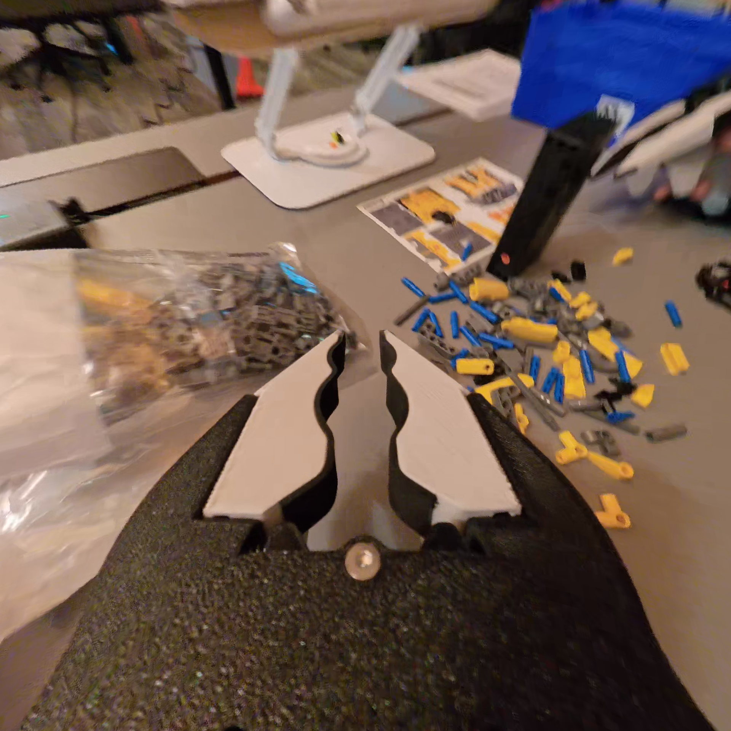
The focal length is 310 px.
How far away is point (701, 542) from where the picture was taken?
0.161 m

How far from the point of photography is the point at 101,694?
39 millimetres

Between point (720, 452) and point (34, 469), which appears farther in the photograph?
point (720, 452)

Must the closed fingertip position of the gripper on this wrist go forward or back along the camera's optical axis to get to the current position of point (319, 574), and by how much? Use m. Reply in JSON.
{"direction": "back", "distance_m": 0.103}

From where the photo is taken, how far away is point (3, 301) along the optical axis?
0.423 ft

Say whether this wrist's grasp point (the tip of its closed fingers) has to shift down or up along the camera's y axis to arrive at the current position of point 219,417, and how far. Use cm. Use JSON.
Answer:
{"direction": "down", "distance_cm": 4.2}

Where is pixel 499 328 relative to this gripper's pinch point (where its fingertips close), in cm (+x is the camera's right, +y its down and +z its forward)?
(10.0, -1.3, 7.6)

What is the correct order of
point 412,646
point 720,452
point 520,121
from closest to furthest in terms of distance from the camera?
point 412,646 < point 720,452 < point 520,121

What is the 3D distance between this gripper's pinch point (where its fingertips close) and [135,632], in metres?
0.125

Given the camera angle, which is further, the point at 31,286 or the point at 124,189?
the point at 124,189

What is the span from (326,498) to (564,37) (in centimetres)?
57.9

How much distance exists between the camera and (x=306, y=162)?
1.189ft

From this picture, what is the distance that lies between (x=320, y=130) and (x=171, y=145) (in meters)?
0.186

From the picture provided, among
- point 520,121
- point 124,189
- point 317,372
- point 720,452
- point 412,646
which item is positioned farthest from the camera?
point 520,121

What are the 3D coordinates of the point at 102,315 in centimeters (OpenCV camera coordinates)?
(-12.4, -2.4, 14.5)

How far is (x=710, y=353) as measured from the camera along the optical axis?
23.0 centimetres

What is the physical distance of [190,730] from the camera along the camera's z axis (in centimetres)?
3.6

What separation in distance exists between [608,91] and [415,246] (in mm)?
346

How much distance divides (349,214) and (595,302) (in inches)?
9.41

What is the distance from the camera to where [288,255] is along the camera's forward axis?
263mm

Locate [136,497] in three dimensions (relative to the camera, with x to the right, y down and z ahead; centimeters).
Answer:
(-11.0, 6.4, 14.8)

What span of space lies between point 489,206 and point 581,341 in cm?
18.9

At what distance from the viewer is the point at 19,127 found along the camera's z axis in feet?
6.407

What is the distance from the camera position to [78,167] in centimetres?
34.3

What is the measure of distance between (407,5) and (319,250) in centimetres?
18.9

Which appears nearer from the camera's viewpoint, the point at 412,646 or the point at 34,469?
the point at 412,646

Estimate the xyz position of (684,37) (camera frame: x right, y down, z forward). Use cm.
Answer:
(44.1, -45.5, 42.4)
